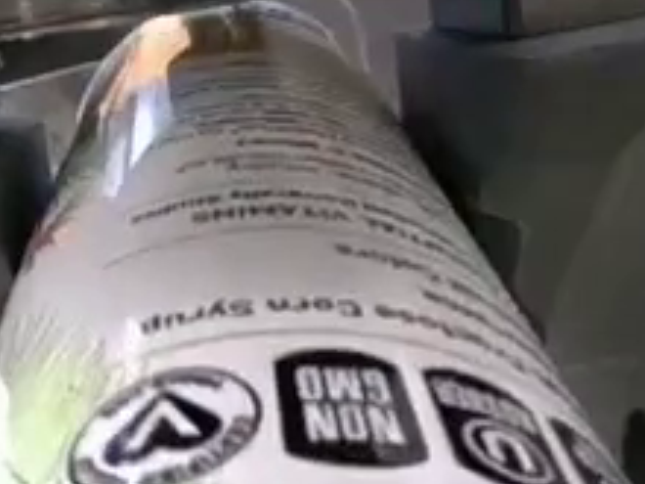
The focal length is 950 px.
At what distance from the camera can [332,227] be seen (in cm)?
8.6

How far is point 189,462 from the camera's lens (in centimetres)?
5.9

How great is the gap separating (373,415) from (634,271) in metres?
0.358

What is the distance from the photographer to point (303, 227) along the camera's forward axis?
8.5 centimetres

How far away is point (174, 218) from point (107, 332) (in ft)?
0.055

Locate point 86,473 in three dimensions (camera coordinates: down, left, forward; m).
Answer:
(0.015, 0.016, 0.060)

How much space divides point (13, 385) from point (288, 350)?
0.023 m

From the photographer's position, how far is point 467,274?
0.090 metres

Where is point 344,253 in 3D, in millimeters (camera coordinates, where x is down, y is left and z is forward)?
(1, -2, 82)

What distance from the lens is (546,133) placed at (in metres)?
0.111

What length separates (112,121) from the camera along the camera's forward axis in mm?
120

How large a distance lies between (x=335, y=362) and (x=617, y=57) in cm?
5.8

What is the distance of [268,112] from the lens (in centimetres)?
11.0

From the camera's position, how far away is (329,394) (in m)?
0.065

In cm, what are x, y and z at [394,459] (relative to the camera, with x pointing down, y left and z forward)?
(1.4, -0.4, 6.0)

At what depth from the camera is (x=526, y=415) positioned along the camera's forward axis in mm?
71

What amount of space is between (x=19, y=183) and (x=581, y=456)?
0.237 ft
